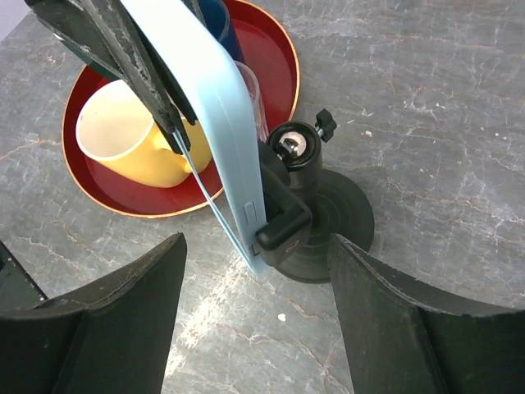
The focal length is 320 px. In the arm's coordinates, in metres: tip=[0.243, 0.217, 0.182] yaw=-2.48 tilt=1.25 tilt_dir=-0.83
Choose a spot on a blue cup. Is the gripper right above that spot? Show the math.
Blue cup: at (216, 14)
Going straight down, the gripper lands at: (298, 281)
Offset right in the picture ≈ -0.065 m
Offset up in the picture ≈ 0.267 m
Picture right, in the arm's axes = (cos(yaw), sin(yaw)) = (cos(-2.48), sin(-2.48)) = (-0.789, -0.614)
Picture up, in the arm's axes = (-sin(yaw), cos(yaw)) = (0.614, -0.789)
Move = offset right * picture right + offset up * picture up = -0.065 * (-0.789, -0.614) + 0.267 * (0.614, -0.789) = (0.215, -0.171) m
Target = tip + move = (0.243, 0.217) + (0.215, -0.171) = (0.458, 0.046) m
Distance to move = sqrt(0.215^2 + (-0.171)^2) = 0.275 m
Lined up (within 0.02 m)? 0.275 >= 0.02, so no
